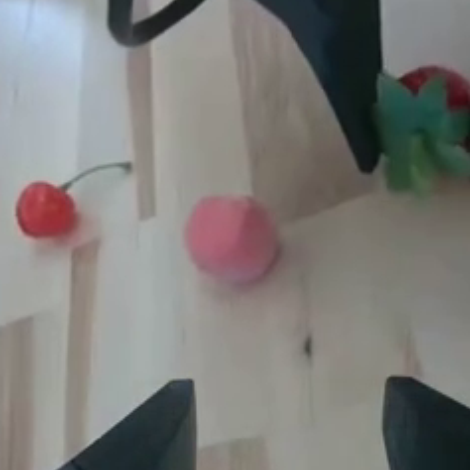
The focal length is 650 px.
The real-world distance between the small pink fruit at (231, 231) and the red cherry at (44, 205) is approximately 104 mm.
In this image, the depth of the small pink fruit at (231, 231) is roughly 213 mm.
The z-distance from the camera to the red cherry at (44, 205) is 276 mm.
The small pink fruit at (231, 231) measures 32 mm across.
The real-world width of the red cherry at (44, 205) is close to 25 mm.
